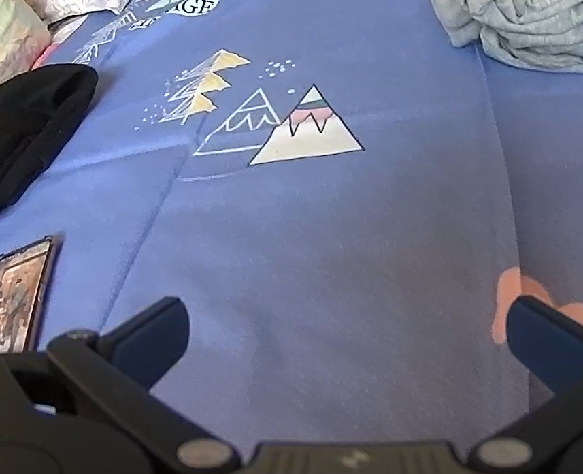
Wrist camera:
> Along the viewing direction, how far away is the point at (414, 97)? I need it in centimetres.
36.8 cm
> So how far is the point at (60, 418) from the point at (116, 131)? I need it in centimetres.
47.2 cm
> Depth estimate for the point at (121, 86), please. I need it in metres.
0.576 m
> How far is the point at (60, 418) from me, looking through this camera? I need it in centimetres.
6.8 cm
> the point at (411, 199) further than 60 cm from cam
no
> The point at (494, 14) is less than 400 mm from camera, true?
yes
